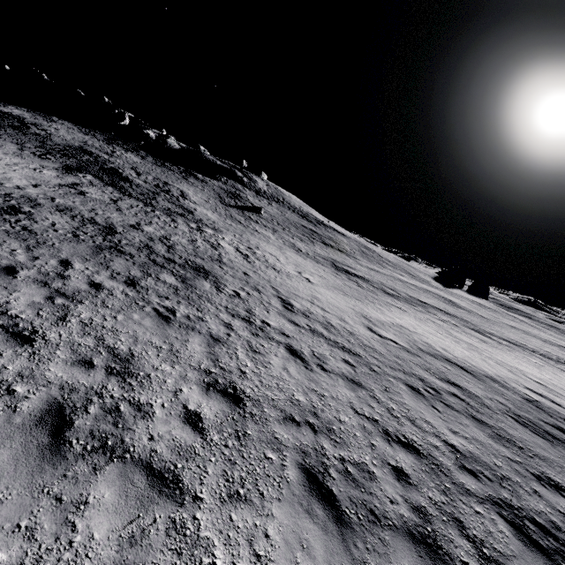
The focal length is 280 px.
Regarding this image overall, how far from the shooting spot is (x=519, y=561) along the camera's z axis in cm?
460

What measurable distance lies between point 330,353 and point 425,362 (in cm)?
525

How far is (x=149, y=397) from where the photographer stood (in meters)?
5.04

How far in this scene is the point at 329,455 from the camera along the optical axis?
17.4 feet

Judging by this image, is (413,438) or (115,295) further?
(115,295)

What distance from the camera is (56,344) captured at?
5488 mm

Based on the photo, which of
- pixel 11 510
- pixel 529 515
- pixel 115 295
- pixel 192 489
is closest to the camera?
pixel 11 510

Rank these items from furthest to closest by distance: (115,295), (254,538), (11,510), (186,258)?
1. (186,258)
2. (115,295)
3. (254,538)
4. (11,510)

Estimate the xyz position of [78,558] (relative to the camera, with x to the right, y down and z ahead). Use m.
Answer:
(-2.04, 2.75, 2.82)

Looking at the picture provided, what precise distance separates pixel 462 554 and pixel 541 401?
12026mm

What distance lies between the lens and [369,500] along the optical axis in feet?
15.3

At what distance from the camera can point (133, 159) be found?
4150 centimetres

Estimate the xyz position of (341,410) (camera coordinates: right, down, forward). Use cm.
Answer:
(139, 303, 671)

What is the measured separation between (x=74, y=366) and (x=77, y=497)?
8.17 ft

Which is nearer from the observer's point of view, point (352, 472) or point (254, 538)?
point (254, 538)

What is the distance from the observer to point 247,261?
18766 mm

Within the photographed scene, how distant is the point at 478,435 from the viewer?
309 inches

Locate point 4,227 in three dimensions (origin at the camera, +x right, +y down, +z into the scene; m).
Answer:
(-10.07, -2.00, 10.24)

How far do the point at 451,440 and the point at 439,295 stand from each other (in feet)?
136

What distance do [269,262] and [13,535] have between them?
18.7 meters

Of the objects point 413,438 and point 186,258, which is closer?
point 413,438

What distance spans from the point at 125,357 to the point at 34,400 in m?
1.65

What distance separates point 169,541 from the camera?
3215 millimetres
